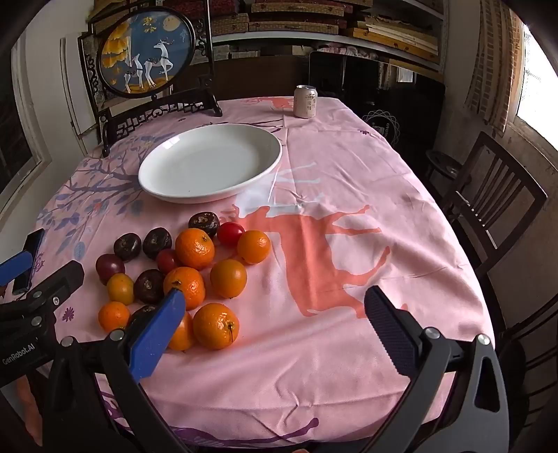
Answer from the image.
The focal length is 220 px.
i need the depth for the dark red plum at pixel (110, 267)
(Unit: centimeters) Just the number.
19.0
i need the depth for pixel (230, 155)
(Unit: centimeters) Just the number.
38.5
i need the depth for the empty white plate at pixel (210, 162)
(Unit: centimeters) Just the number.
36.9
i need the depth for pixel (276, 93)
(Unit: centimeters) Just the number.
110.3
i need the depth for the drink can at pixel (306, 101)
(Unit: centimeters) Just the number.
50.2
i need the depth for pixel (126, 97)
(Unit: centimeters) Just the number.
43.2
